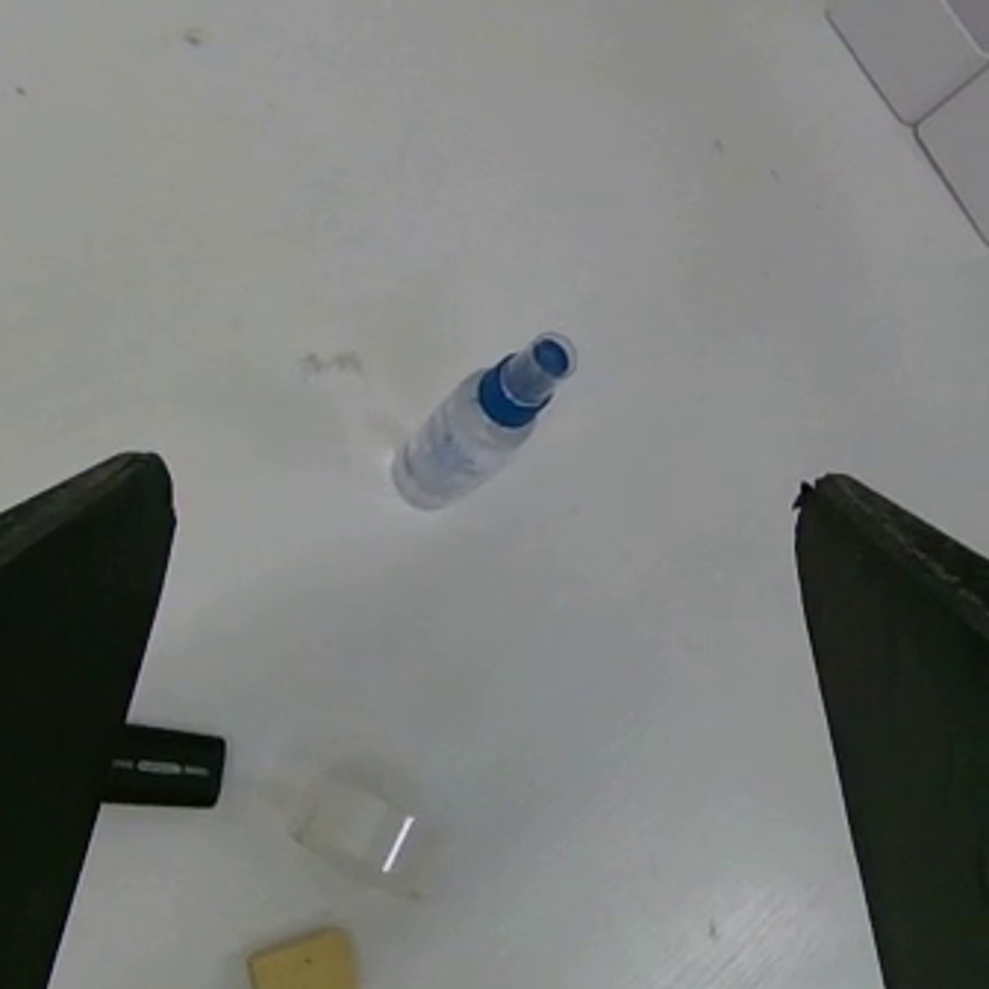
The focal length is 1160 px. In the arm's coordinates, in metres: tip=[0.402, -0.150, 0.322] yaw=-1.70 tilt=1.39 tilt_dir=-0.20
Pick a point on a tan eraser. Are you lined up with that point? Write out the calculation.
Tan eraser: at (304, 975)
Spot straight below the gripper: (183, 787)
Gap right in the image ≈ 0.048 m
Gap up in the image ≈ -0.057 m
Image right, in the arm's axes = (cos(yaw), sin(yaw)) = (cos(-1.70), sin(-1.70)) = (-0.129, -0.992)
Image up, in the arm's axes = (-sin(yaw), cos(yaw)) = (0.992, -0.129)
Move = gap right × image right + gap up × image up = 0.048 × (-0.129, -0.992) + (-0.057) × (0.992, -0.129) = (-0.063, -0.040) m
New position = tip + move = (0.402, -0.150) + (-0.063, -0.040) = (0.339, -0.190) m
Length of the move = √((-0.063)² + (-0.040)²) = 0.075 m
Lined up (within 0.02 m)? 0.075 ≥ 0.02, so no
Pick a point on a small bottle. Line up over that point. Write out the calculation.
Small bottle: at (481, 425)
Spot straight below the gripper: (183, 787)
Gap right in the image ≈ 0.076 m
Gap up in the image ≈ 0.116 m
Image right, in the arm's axes = (cos(yaw), sin(yaw)) = (cos(-1.70), sin(-1.70)) = (-0.129, -0.992)
Image up, in the arm's axes = (-sin(yaw), cos(yaw)) = (0.992, -0.129)
Move = gap right × image right + gap up × image up = 0.076 × (-0.129, -0.992) + 0.116 × (0.992, -0.129) = (0.105, -0.090) m
New position = tip + move = (0.402, -0.150) + (0.105, -0.090) = (0.507, -0.240) m
Length of the move = √(0.105² + (-0.090)²) = 0.138 m
Lined up before the move (within 0.02 m)? 0.138 ≥ 0.02, so no
